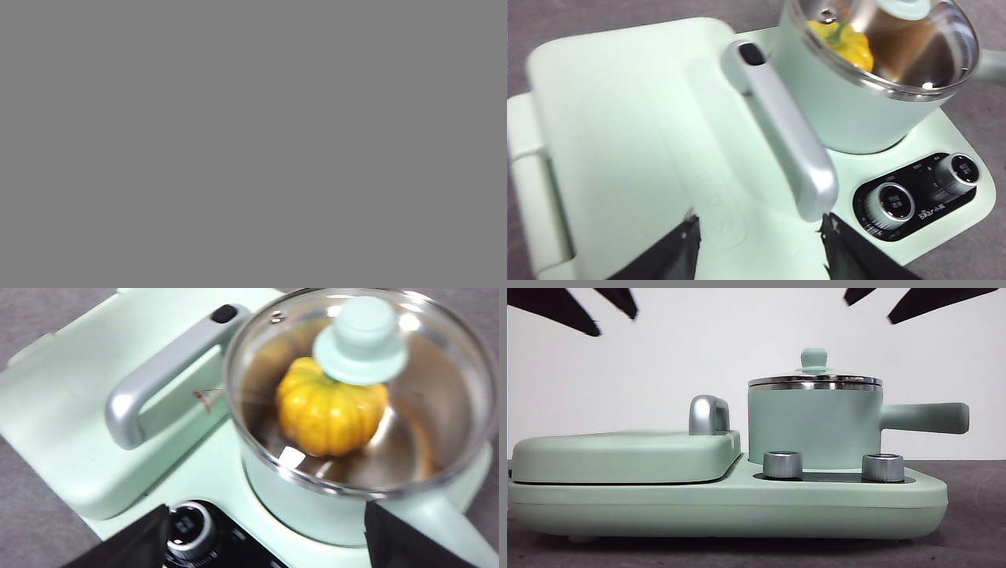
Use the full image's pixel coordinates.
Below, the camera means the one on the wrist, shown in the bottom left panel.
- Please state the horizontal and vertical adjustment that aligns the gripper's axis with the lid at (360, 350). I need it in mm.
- right by 47 millimeters, then up by 37 millimeters
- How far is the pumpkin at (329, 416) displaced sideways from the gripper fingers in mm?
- right by 43 millimeters
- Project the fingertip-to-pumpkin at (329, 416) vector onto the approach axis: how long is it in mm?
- 140 millimeters
